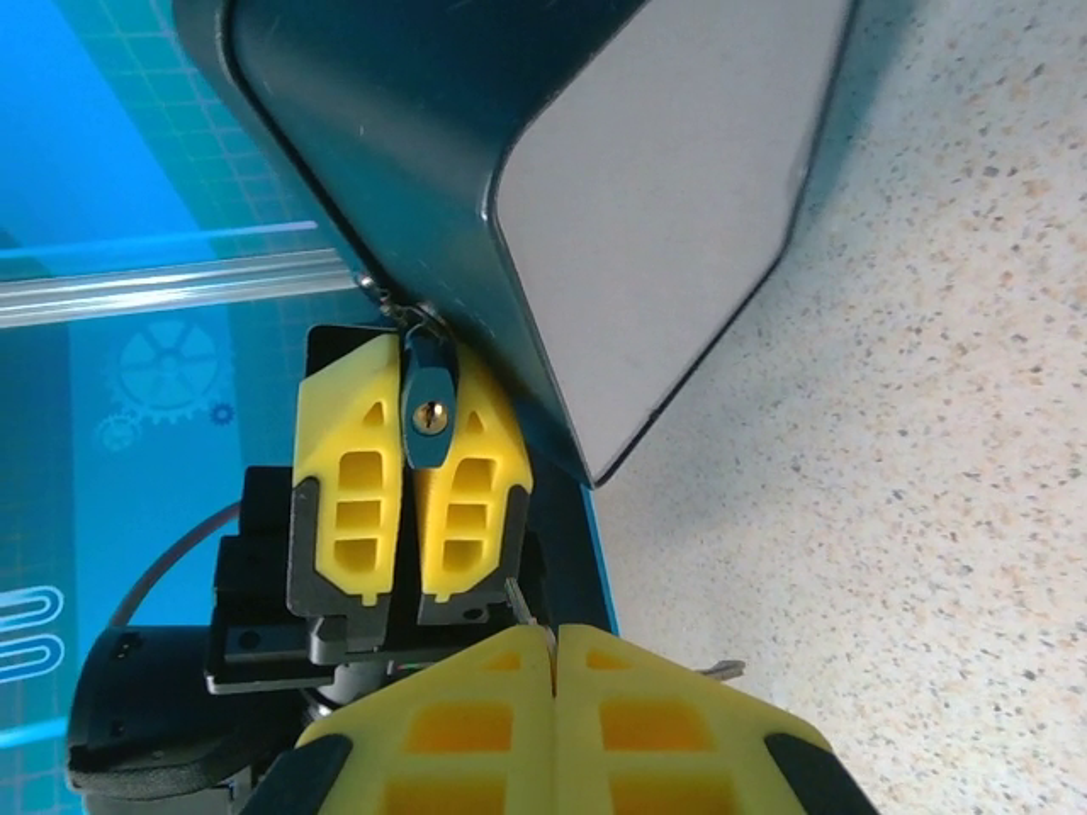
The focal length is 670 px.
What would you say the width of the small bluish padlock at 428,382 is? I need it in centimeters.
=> 1.2cm
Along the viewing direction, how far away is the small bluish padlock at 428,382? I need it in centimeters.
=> 14.7cm
